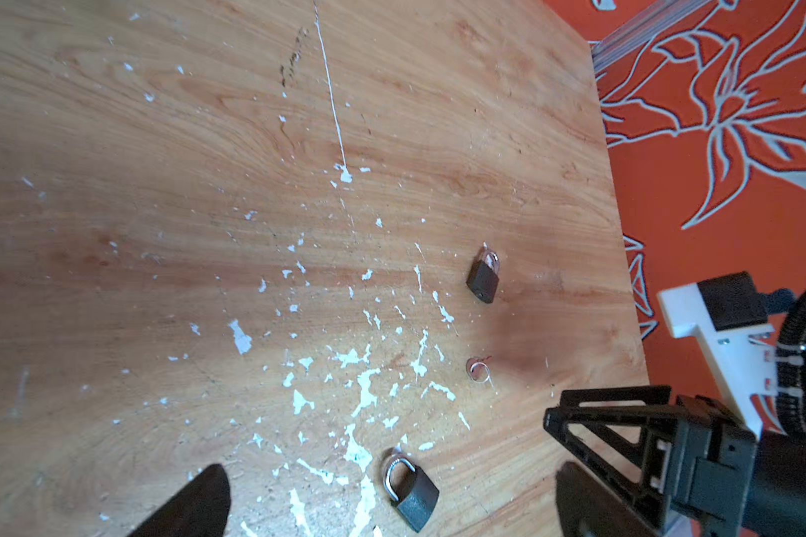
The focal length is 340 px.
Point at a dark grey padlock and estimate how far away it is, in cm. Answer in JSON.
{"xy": [417, 490], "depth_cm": 24.8}
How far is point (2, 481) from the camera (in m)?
0.14
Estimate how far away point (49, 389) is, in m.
0.16
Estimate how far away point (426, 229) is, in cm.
31.3
